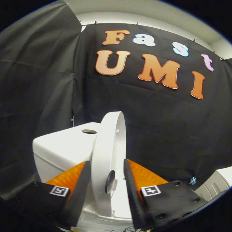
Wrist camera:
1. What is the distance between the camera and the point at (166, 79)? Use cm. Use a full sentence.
Looking through the camera, the point at (166, 79) is about 88.9 cm away.
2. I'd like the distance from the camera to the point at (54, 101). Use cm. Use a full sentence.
In this image, the depth of the point at (54, 101) is roughly 81.9 cm.
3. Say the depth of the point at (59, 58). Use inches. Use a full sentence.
In camera coordinates, the point at (59, 58) has a depth of 29.5 in.
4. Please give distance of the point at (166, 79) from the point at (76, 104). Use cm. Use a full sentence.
The straight-line distance between the point at (166, 79) and the point at (76, 104) is 97.3 cm.
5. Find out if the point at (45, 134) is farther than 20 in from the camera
Yes
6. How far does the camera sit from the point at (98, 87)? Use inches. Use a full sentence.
The point at (98, 87) appears at a camera distance of 40.7 in.
